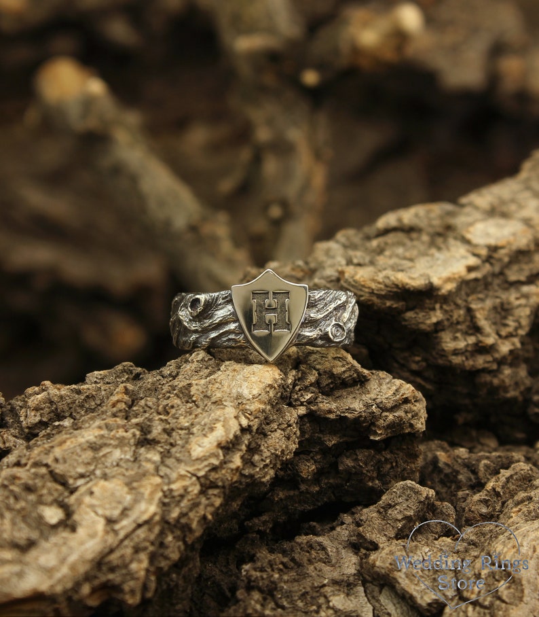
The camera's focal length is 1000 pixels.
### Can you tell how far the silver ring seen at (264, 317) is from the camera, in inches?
4.4 in

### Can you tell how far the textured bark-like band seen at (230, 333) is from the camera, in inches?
4.5 in

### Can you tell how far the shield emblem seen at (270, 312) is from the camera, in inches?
4.4 in

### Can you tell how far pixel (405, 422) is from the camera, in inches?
4.3 in

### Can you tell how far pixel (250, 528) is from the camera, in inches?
4.2 in

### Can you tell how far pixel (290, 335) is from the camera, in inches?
4.4 in

